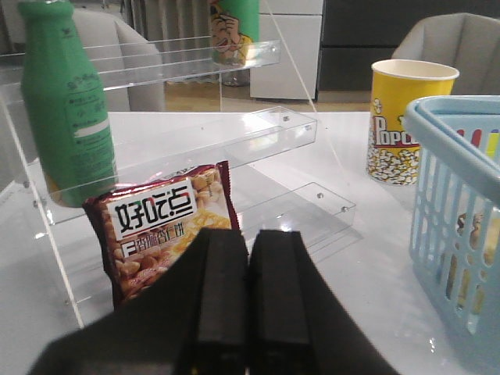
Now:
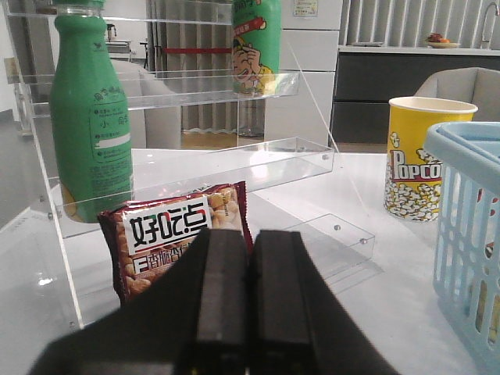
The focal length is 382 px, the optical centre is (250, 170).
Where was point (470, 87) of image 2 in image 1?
[457, 36]
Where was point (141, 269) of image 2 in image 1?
[129, 253]
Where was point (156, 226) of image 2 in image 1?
[141, 211]
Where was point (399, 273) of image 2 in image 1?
[378, 238]
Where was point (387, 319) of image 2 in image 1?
[364, 285]
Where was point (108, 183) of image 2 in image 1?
[91, 170]
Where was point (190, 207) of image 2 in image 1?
[174, 191]
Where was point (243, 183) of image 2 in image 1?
[226, 162]
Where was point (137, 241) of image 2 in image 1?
[124, 227]
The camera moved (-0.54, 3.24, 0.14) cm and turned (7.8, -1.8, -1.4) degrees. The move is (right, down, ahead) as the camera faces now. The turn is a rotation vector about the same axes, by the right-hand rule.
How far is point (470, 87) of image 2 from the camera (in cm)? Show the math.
Match in image 1: (457, 36)
Lens distortion: small
Without the rotation = (457, 36) rotated by (-7.8, 1.8, 1.4) degrees = (467, 95)
Shift in y = 95 - 87 = 8 px, too small to triangulate
Depth by eye ≈ 162.5 cm
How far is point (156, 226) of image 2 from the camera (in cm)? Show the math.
Match in image 1: (141, 211)
Lens distortion: small
Without the rotation = (141, 211) rotated by (-7.8, 1.8, 1.4) degrees = (150, 262)
Shift in y = 262 - 226 = 36 px
Pixels from centre = 262 - 170 = 92 px
Depth = (focal length · move down - pixels from centre · move ahead) / shift = (382 · 3.24 - 92 · 0.14) / 36 = (1237.68 - 12.88) / 36 = 1224.8 / 36 = 34.0 cm
